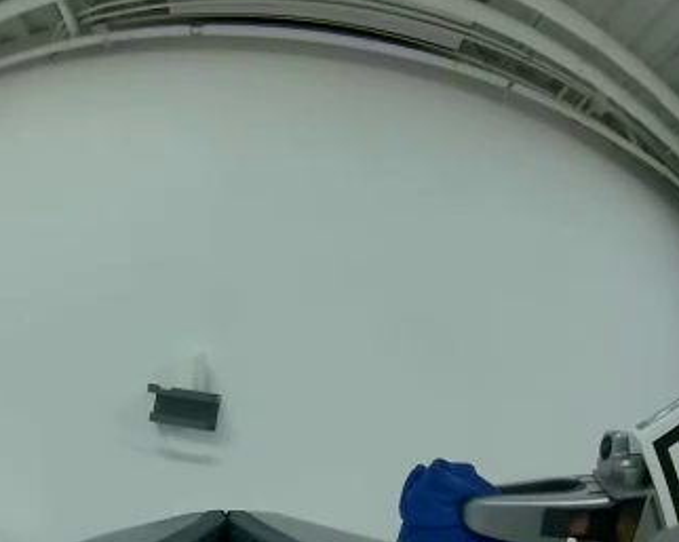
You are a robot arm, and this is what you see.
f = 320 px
- Which is the closer of the two, the cloth seen at (452, 500) or point (133, 384)? Answer in a sentence.
- Of point (133, 384) and the cloth seen at (452, 500), the one nearer the lens is the cloth seen at (452, 500).
- I'm trying to tell which is farther from the camera, point (315, 230) or point (226, 384). Answer in a sentence.
- Of point (315, 230) and point (226, 384), the one farther from the camera is point (315, 230).
- Which has the lower depth value, point (83, 207) or point (306, 490)? Answer in a sentence.
- In the comparison between point (83, 207) and point (306, 490), the closer to the camera is point (306, 490).
- Work out how far point (157, 511) is from the camera's viewpoint. Answer in a sentence.
- From where the picture was taken, point (157, 511) is about 52.5 cm away.
- Give the depth of point (306, 260) relative to the camera. Answer in a sentence.
- In this image, the depth of point (306, 260) is roughly 87.1 cm.
- how far away is point (226, 384) from the cloth seen at (452, 500)
Answer in a sentence.
- As the crow flies, the cloth seen at (452, 500) to point (226, 384) is 62.3 cm.
